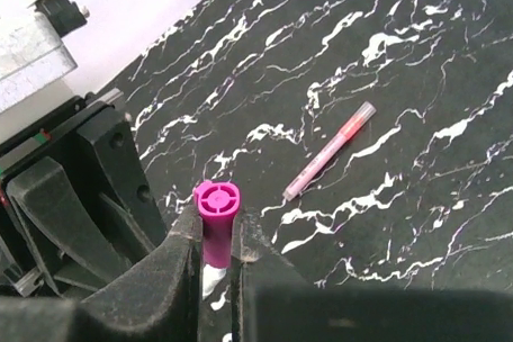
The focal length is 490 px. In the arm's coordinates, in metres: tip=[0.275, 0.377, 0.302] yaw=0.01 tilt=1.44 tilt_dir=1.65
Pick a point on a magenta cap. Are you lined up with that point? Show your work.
Magenta cap: pixel (217, 210)
Where the gripper would land if it went straight down: (221, 216)
Offset right in the image ≈ 0.008 m
Offset up in the image ≈ -0.006 m
Image right, in the arm's axes = (cos(yaw), sin(yaw)) = (cos(0.01), sin(0.01)) = (1.000, 0.010)
Image up, in the arm's axes = (-sin(yaw), cos(yaw)) = (-0.010, 1.000)
Move = offset right × image right + offset up × image up = 0.008 × (1.000, 0.010) + (-0.006) × (-0.010, 1.000) = (0.008, -0.006) m
Target = tip + move = (0.275, 0.377) + (0.008, -0.006) = (0.283, 0.371) m
Length of the move = √(0.008² + (-0.006)²) = 0.010 m
Lined up (within 0.02 m)? 0.010 < 0.02, so yes
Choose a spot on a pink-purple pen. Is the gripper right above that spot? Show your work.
Pink-purple pen: pixel (329, 152)
Where the gripper would land if it went straight down: (221, 216)
Offset right in the image ≈ -0.043 m, ignoring height (the point only appears right of the landing spot because of the viewpoint)
Offset up in the image ≈ 0.183 m
Image right, in the arm's axes = (cos(yaw), sin(yaw)) = (cos(0.01), sin(0.01)) = (1.000, 0.010)
Image up, in the arm's axes = (-sin(yaw), cos(yaw)) = (-0.010, 1.000)
Move = offset right × image right + offset up × image up = -0.043 × (1.000, 0.010) + 0.183 × (-0.010, 1.000) = (-0.045, 0.183) m
Target = tip + move = (0.275, 0.377) + (-0.045, 0.183) = (0.230, 0.560) m
Length of the move = √((-0.045)² + 0.183²) = 0.188 m
Lined up (within 0.02 m)? 0.188 ≥ 0.02, so no
